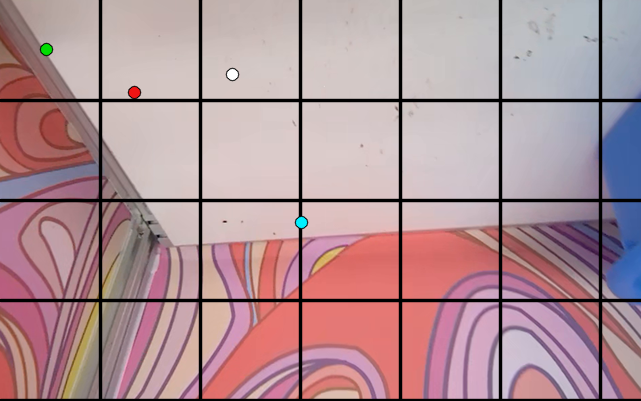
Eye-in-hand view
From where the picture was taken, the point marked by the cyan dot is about 56.3 centimetres away.
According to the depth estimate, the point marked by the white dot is 39.3 centimetres from the camera.
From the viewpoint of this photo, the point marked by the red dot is 41.0 centimetres away.
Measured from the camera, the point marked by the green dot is 37.5 centimetres away.
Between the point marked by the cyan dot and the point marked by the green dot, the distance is 32.7 centimetres.
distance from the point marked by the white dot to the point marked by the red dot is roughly 10.0 centimetres
